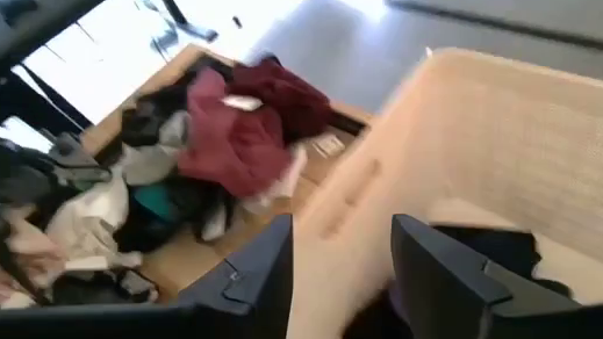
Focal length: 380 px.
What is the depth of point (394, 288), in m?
0.403
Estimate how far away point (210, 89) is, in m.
0.572
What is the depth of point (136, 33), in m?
2.770
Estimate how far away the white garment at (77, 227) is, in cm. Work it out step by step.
Real size: about 13.2 cm
Edge pixels: (47, 234), (126, 217)
Size in the image = sqrt((126 - 47)^2 + (234 - 217)^2) = 81 px
Distance from the camera = focal length * real size / size in the image = 380 * 13.2 / 81 = 61.9 cm
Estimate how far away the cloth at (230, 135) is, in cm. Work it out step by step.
Real size: about 14.5 cm
Edge pixels: (191, 120), (289, 159)
Size in the image = sqrt((289 - 191)^2 + (159 - 120)^2) = 105 px
Distance from the camera = focal length * real size / size in the image = 380 * 14.5 / 105 = 52.5 cm
